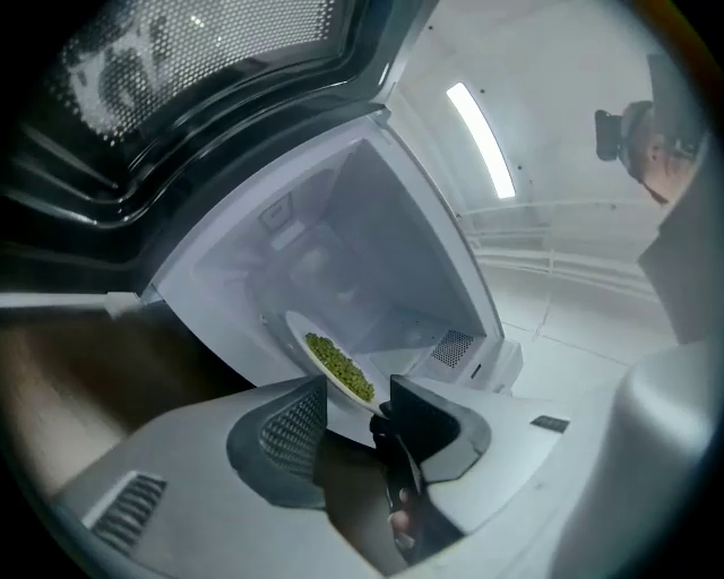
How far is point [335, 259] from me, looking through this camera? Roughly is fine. 39 cm, roughly.
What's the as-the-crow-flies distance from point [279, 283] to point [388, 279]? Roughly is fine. 23 cm or so.
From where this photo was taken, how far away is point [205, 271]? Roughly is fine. I'd say 9 cm.
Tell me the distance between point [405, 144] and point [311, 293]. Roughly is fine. My estimate is 33 cm.
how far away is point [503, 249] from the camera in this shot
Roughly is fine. Its depth is about 187 cm.
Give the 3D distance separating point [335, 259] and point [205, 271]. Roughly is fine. That's roughly 30 cm.
